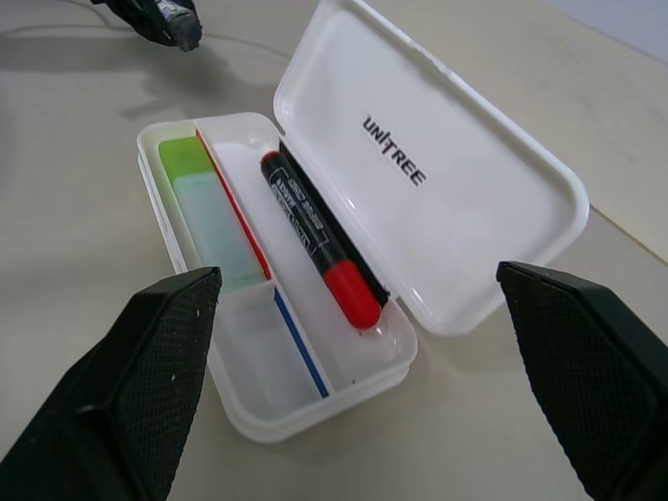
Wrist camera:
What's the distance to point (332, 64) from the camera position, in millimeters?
About 243 mm from the camera.
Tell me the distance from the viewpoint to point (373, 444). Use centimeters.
Roughly 17.0 cm from the viewpoint.
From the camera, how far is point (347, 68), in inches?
Estimated at 9.1 in.
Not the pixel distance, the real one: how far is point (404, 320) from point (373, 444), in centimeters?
Around 5.8 cm.
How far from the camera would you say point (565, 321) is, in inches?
Depth: 2.9 in.
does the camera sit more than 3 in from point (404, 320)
Yes
